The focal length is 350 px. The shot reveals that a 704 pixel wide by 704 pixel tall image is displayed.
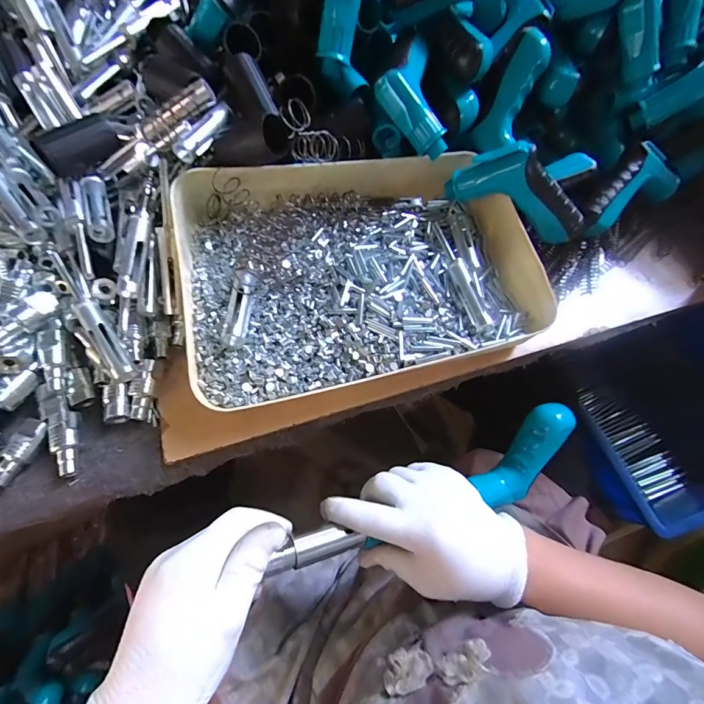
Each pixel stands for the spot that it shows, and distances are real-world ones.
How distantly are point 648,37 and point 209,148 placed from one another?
0.440 m

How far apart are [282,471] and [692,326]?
81.3 cm

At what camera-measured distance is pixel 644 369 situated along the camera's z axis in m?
0.611

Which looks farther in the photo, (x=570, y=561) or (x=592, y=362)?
(x=592, y=362)

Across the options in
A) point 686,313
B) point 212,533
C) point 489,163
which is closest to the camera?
point 212,533

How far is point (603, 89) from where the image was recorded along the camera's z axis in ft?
1.336

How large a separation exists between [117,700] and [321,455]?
70.7cm

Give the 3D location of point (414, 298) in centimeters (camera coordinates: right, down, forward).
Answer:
(5.8, -5.0, 32.9)

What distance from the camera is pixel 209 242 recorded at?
0.339 metres

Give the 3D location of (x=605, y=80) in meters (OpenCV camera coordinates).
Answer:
(0.287, -0.308, 0.401)

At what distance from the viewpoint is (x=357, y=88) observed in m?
0.352

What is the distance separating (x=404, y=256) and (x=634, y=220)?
28.9 centimetres

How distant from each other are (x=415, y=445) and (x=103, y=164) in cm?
78.1

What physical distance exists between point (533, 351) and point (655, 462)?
45.4 centimetres

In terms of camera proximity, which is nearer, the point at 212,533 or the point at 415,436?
the point at 212,533

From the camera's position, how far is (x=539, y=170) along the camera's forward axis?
0.333 metres

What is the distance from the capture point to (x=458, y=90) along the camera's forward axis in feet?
1.148

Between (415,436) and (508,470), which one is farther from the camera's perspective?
(415,436)

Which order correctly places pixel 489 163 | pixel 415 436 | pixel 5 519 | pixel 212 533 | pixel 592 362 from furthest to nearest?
pixel 415 436 → pixel 592 362 → pixel 489 163 → pixel 5 519 → pixel 212 533

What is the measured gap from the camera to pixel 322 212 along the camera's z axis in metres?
0.370

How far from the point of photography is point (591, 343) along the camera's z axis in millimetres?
380

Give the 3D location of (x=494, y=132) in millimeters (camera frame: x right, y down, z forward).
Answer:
(150, -231, 371)

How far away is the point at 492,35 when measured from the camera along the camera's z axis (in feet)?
1.270
